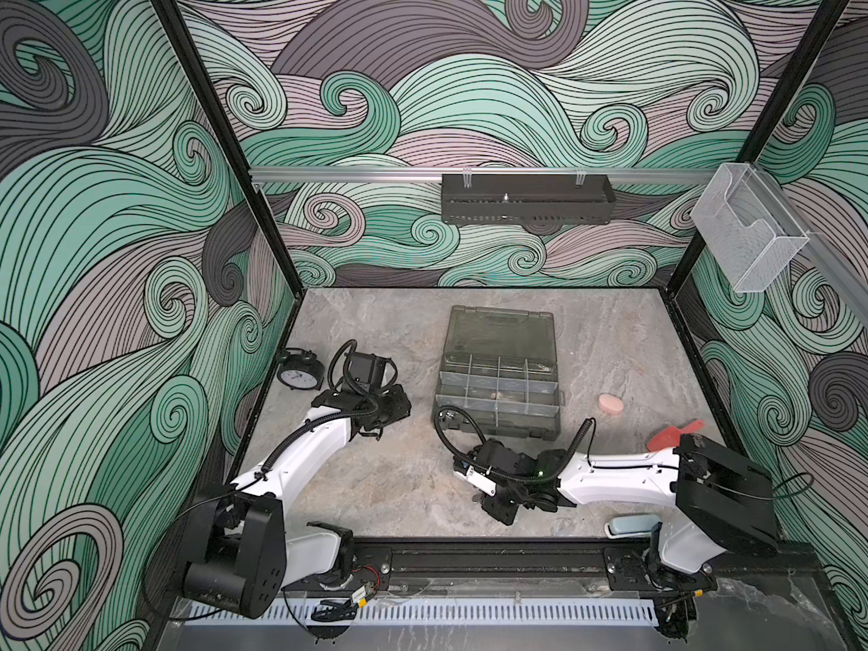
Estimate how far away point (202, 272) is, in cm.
83.4
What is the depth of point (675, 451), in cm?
48.1
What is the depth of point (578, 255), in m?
1.19
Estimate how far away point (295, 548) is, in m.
0.52
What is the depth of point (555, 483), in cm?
58.3
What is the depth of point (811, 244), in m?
0.75
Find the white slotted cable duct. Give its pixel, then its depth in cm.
(387, 611), 71.3 cm
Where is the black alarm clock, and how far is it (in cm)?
(300, 369), 94.9 cm
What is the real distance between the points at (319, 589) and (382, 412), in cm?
34.1
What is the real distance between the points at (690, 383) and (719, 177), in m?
0.51
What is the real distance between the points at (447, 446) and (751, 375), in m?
0.77
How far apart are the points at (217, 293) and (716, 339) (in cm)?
125.6
